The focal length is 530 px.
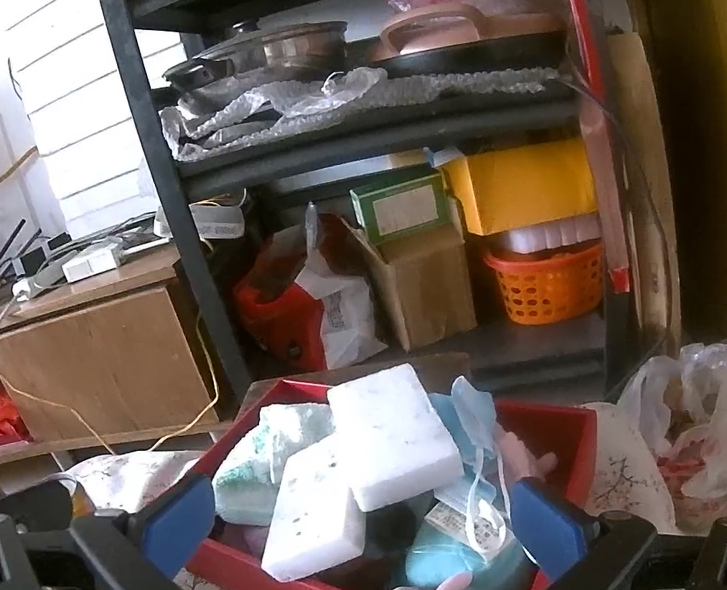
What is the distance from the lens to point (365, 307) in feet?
2.699

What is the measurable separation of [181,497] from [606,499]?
34.0 cm

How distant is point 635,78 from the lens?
0.556 meters

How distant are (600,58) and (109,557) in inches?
25.71

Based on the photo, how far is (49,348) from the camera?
0.758m

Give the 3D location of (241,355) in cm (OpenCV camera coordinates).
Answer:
(-17.3, 8.4, 74.4)

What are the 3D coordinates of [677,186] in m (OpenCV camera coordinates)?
(0.569, -0.215, 0.850)

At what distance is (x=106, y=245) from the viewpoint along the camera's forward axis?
0.820 metres

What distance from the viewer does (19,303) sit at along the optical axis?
2.565 ft

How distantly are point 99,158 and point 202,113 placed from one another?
1.494 ft

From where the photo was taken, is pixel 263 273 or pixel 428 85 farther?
pixel 263 273

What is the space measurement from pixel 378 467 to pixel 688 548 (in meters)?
0.204

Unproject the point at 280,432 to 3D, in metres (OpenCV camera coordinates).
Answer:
(-0.061, 0.101, 0.384)

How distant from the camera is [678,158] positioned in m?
0.818

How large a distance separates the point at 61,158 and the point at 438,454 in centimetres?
102.3

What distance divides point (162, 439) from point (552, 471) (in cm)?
61.5

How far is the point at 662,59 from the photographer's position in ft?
2.541

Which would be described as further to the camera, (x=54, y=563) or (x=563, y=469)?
(x=563, y=469)

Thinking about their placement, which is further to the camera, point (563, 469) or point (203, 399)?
point (203, 399)

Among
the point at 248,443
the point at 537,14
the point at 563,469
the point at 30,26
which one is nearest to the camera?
the point at 563,469

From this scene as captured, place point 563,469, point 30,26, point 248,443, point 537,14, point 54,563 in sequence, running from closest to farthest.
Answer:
point 54,563, point 563,469, point 248,443, point 537,14, point 30,26

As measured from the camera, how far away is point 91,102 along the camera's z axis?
0.901 meters

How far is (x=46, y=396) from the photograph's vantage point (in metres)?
0.799
